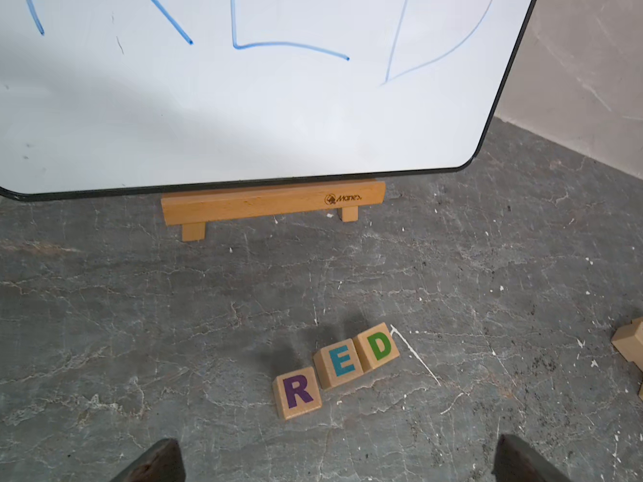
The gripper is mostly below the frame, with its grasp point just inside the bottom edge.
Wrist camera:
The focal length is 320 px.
Operator: how far is the wooden stand at <195, 207> off the gripper centerline, left or right? Give it in inches. Roughly is fine.
Robot: 4 in left
Operator: Would moving the gripper 4 in in its pointing direction leave it still before the wooden stand at <195, 207>?
Robot: Yep
